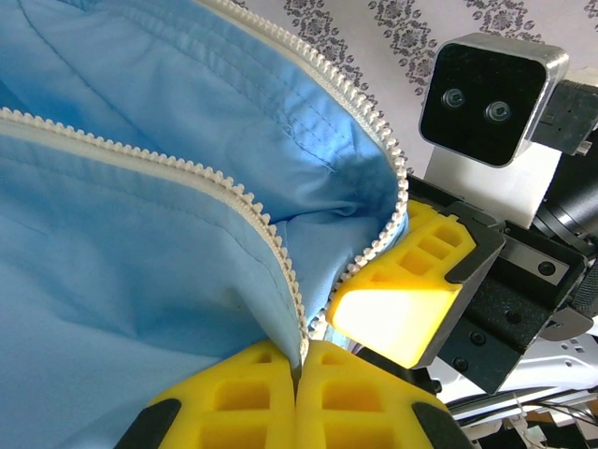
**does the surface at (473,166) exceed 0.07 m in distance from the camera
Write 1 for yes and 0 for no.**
1

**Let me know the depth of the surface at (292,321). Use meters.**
Roughly 0.090 m.

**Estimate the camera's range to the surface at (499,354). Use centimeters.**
Roughly 15.5 cm.

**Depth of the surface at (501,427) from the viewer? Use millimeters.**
Roughly 1096 mm.

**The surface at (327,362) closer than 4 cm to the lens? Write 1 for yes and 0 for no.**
0

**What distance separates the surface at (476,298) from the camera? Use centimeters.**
Roughly 16.3 cm.

